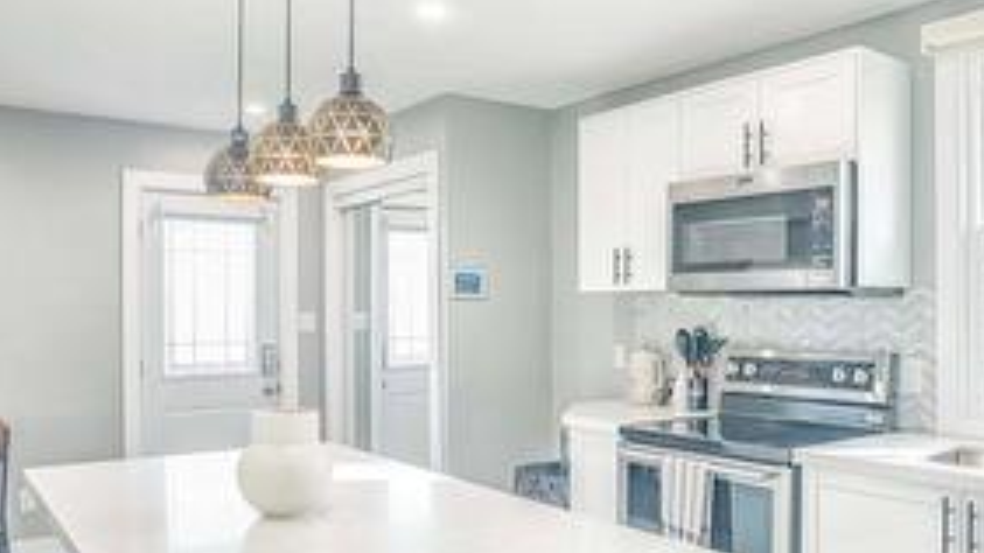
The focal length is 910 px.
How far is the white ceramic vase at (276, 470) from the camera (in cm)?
211.9
